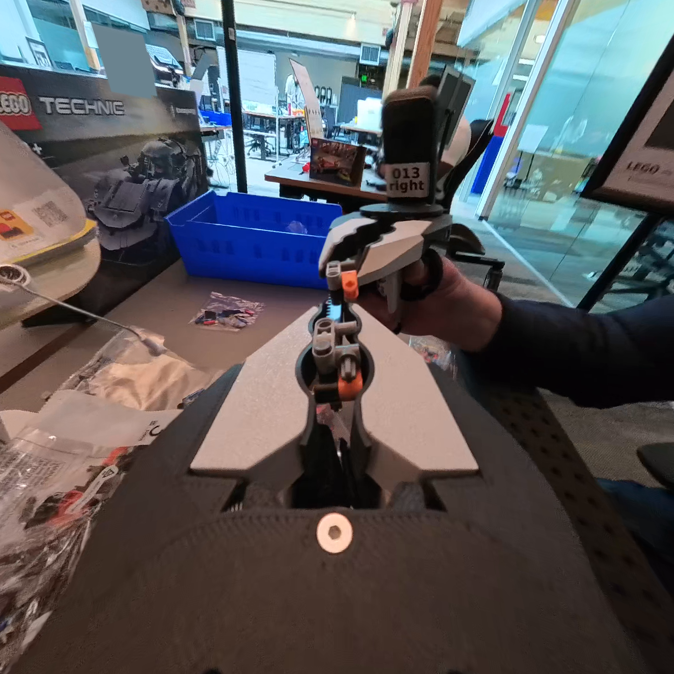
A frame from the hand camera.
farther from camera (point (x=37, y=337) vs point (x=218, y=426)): point (x=37, y=337)
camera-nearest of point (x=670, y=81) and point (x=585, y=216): point (x=670, y=81)
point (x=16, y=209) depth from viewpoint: 16.2 cm
